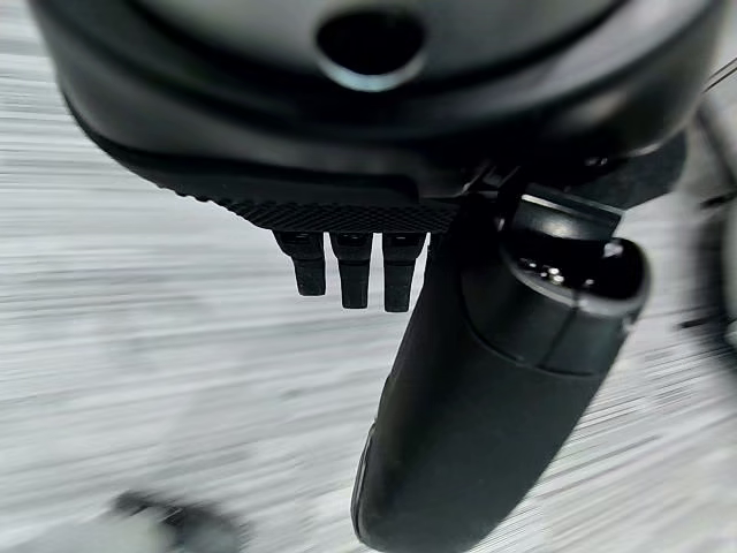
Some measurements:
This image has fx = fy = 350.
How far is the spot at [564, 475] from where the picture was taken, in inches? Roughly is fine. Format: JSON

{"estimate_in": 30}

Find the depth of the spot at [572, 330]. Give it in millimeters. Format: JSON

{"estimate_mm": 47}

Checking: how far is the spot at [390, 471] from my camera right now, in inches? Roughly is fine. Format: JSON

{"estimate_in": 3}

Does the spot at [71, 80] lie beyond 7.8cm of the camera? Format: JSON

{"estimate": false}

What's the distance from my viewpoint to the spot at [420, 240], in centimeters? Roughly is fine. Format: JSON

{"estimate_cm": 10}

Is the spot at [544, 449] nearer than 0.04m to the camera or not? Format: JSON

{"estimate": false}

